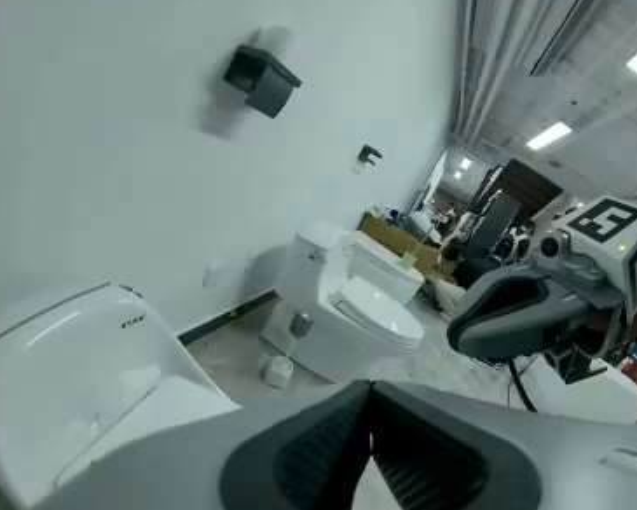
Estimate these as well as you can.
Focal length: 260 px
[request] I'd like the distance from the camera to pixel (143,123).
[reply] approx. 51.6 cm
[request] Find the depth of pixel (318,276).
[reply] approx. 111.1 cm
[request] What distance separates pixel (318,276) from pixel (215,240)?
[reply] approx. 43.0 cm
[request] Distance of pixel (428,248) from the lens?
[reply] approx. 221.6 cm
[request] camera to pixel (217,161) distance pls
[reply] approx. 76.6 cm
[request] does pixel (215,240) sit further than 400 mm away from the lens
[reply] yep
